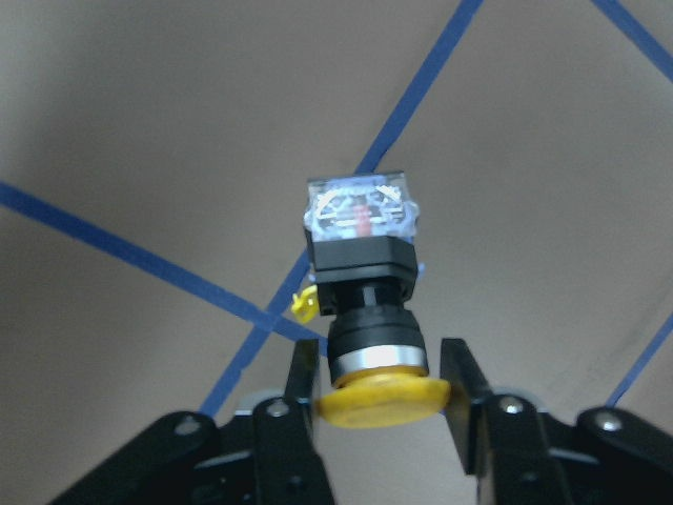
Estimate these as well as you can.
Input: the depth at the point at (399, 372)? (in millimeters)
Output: Approximately 134 millimeters.
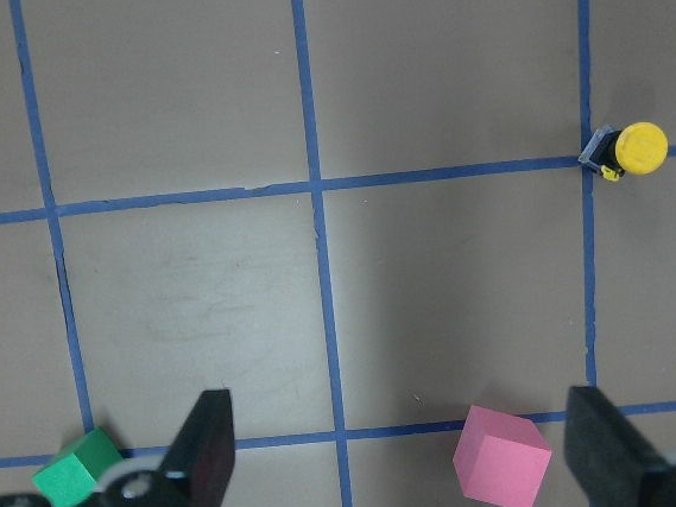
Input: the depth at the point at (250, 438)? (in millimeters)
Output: Approximately 532 millimeters.
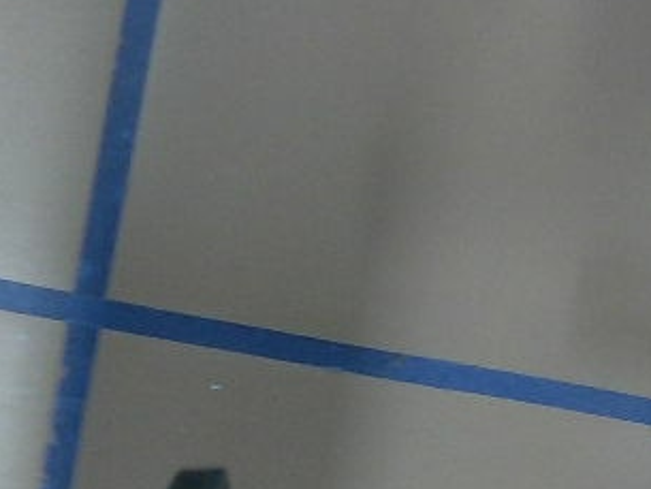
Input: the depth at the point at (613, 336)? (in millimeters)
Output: Approximately 339 millimeters.
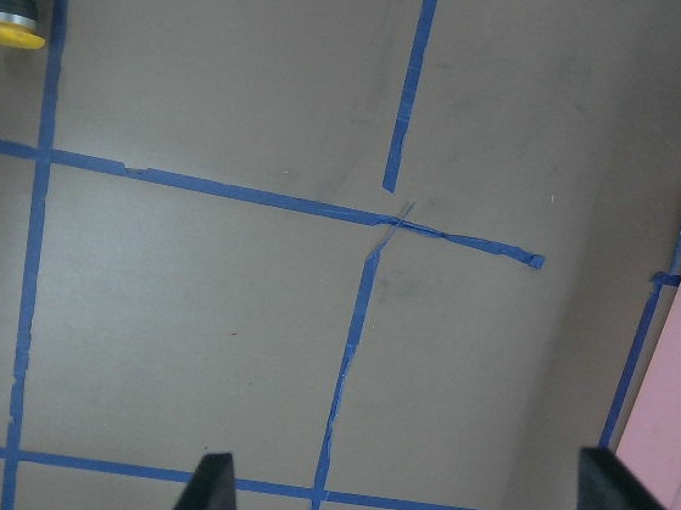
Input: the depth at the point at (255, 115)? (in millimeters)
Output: Approximately 406 millimeters.
